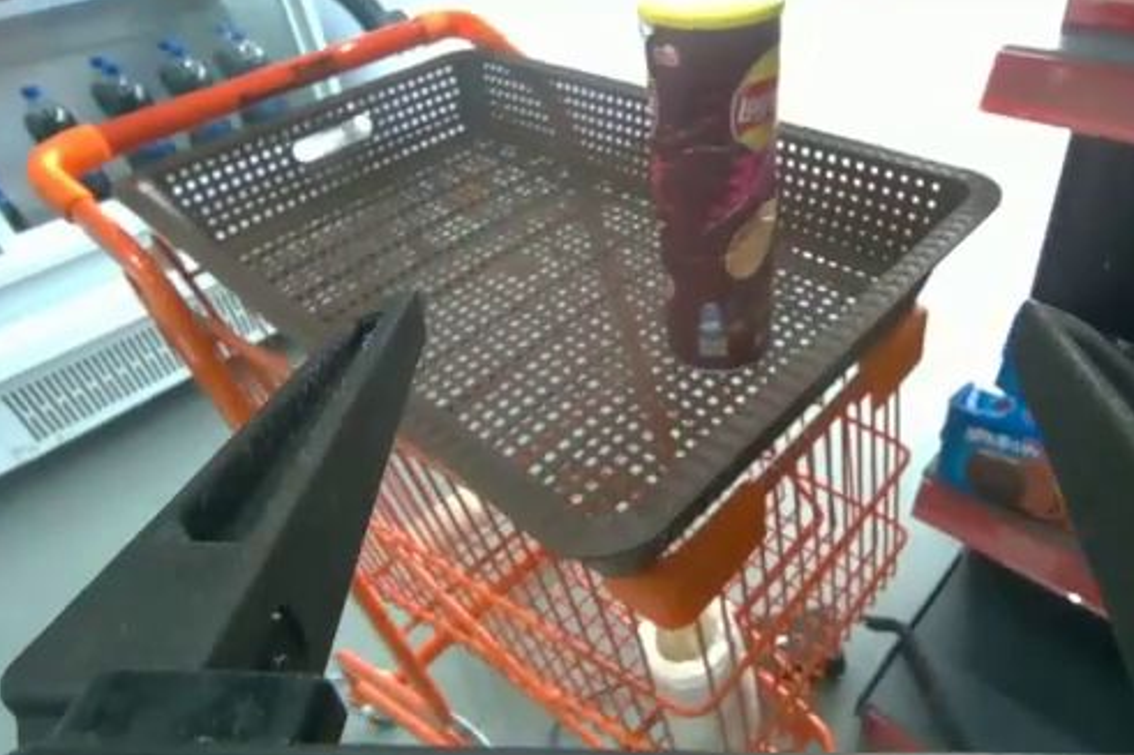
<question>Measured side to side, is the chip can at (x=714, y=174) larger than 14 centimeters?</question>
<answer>Nope</answer>
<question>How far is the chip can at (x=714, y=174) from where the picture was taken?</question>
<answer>38.1 centimeters</answer>
